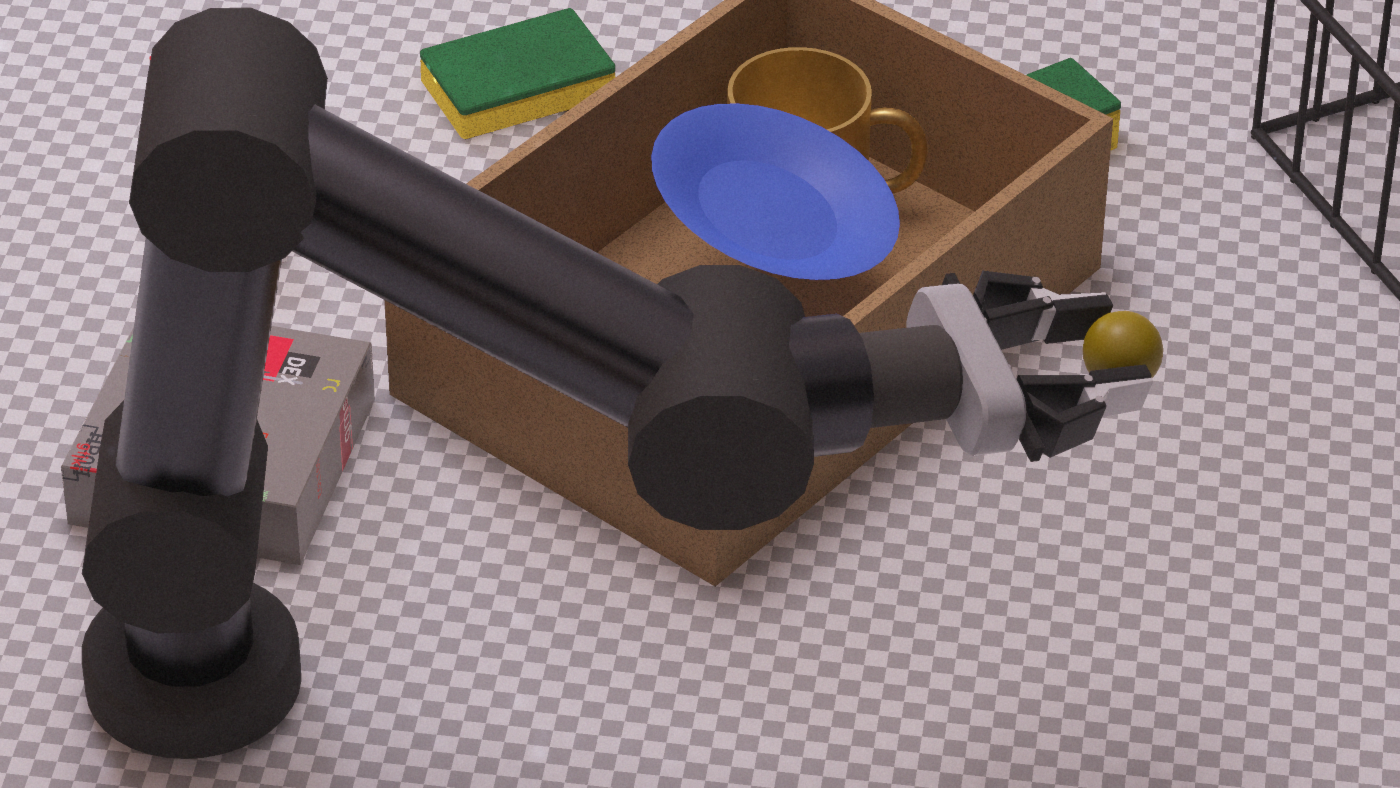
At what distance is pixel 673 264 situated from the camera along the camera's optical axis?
279.5 cm

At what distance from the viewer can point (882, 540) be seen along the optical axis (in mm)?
2611

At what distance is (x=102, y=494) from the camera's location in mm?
2395

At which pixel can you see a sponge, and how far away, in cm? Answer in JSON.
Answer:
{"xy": [515, 72], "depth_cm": 290.4}

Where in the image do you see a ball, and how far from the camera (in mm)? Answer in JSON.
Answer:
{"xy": [1122, 343], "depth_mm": 2332}

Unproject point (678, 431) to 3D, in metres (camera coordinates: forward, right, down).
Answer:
(2.211, -0.011, 0.019)

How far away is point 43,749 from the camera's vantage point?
2.48m

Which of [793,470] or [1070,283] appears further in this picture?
[1070,283]

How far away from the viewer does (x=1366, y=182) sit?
2865mm

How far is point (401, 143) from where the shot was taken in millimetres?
2890

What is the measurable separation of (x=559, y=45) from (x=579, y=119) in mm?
218

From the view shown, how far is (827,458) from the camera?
2.62 m

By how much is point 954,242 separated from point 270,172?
561 mm

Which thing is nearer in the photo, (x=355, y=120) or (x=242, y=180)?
(x=242, y=180)

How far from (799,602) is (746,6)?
0.44 meters

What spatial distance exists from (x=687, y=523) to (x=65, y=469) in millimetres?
495

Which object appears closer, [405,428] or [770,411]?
[770,411]

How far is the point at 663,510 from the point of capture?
224.7 centimetres

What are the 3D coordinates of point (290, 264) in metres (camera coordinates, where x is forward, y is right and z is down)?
(2.797, -0.259, -0.082)
